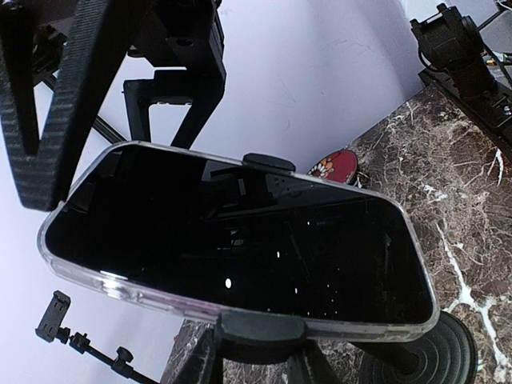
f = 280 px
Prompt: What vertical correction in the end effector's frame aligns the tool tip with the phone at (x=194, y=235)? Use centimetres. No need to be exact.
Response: It's 4 cm up in the gripper's frame.

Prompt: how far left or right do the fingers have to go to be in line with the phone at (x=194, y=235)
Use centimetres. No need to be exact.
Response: 2 cm left, roughly.

